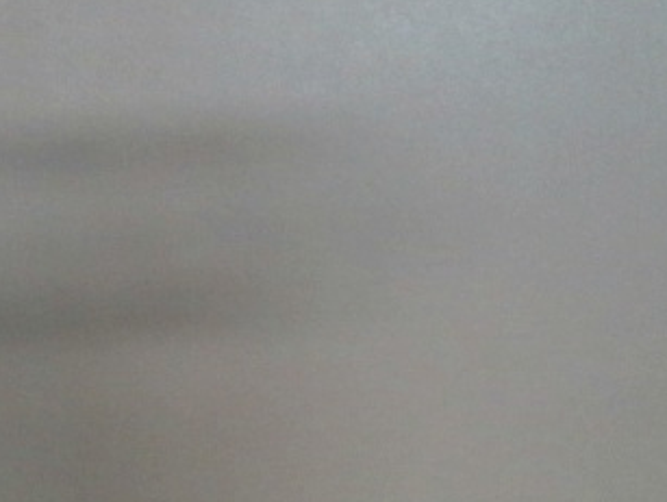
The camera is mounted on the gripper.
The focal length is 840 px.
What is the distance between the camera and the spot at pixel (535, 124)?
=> 0.522 metres
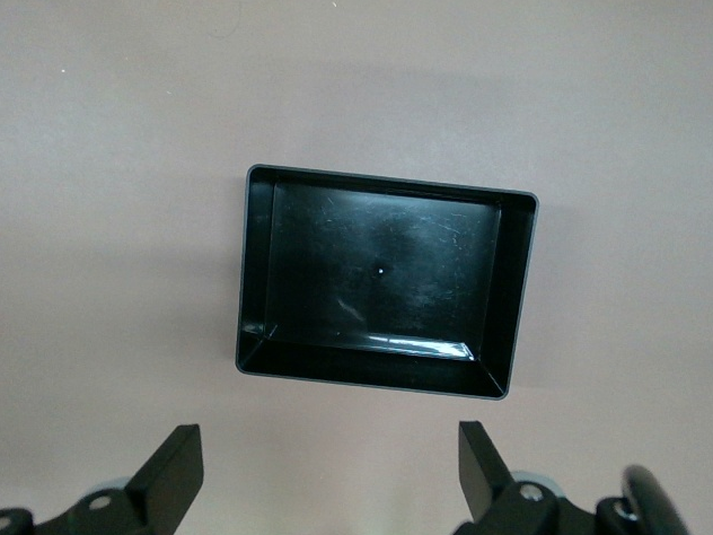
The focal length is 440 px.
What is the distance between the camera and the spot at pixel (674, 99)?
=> 0.543 metres
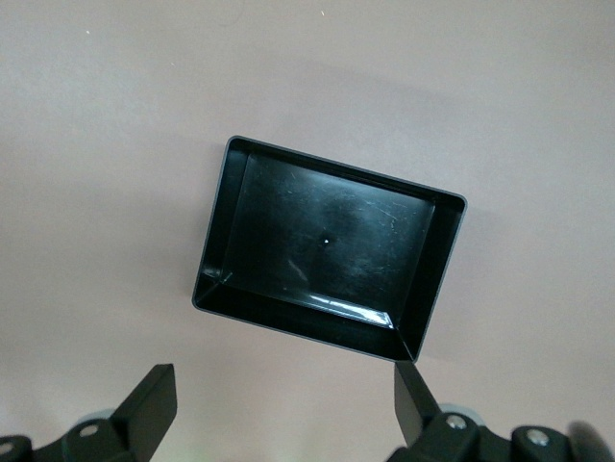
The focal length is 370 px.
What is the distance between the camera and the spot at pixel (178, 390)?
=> 0.638 metres
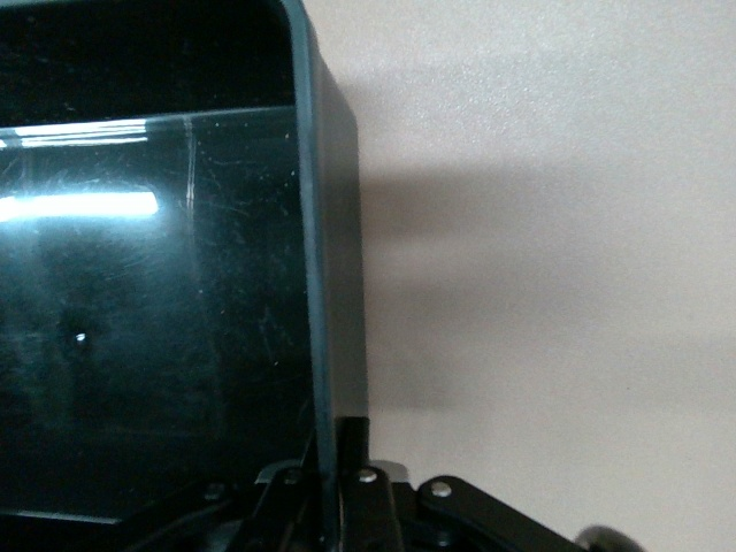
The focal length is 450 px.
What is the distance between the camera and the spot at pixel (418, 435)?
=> 0.231 metres
